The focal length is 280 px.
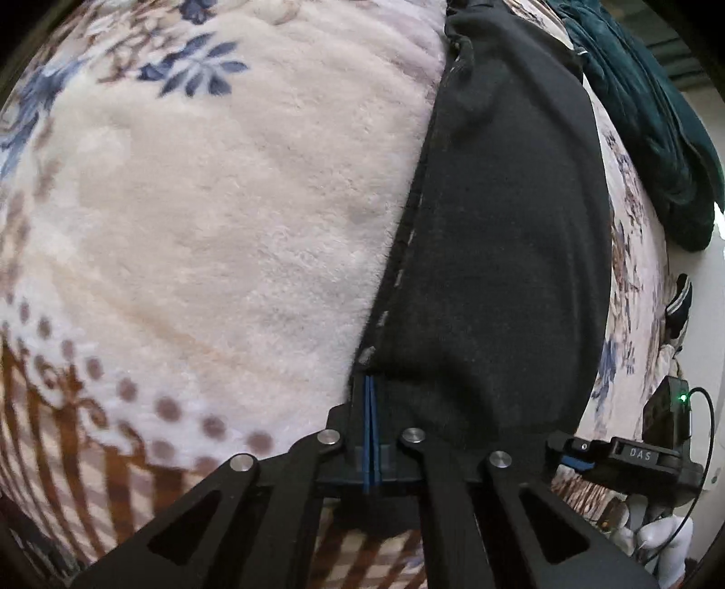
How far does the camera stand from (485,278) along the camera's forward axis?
149mm

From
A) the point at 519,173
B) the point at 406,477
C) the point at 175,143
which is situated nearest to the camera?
the point at 406,477

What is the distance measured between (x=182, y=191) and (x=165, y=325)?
61 millimetres

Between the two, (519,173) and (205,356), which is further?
(519,173)

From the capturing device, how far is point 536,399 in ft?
0.533

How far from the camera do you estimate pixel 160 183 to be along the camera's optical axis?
9.5 cm

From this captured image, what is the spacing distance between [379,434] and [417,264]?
0.088 m

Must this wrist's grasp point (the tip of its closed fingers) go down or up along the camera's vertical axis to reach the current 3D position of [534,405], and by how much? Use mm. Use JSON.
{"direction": "down", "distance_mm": 34}

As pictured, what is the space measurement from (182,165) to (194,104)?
4.1 centimetres

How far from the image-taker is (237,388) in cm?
11.2

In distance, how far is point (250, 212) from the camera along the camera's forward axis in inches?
4.39

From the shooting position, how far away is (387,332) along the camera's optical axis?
0.439 feet

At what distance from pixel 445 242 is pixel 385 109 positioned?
0.089 meters

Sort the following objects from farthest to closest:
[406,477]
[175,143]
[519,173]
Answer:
[519,173]
[175,143]
[406,477]

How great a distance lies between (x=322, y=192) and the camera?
12.3 centimetres

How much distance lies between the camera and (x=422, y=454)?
6.8 centimetres

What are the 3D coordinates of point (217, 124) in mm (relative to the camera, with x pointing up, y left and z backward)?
(92, 73, -104)

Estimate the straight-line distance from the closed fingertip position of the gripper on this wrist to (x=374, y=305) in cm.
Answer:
3.7

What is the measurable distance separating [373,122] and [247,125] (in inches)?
2.72

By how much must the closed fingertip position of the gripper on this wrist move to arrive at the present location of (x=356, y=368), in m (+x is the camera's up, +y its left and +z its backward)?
(0.006, 0.003, 0.000)

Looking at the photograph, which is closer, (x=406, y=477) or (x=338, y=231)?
(x=406, y=477)

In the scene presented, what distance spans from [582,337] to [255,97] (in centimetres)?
28.6

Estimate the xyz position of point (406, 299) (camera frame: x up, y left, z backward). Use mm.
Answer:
(4, -21, -136)

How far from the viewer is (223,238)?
0.353ft

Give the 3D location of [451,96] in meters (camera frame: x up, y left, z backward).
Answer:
(0.149, -0.063, -0.148)

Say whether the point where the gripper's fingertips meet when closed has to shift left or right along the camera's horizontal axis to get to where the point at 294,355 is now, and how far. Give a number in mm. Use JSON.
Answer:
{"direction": "left", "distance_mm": 31}
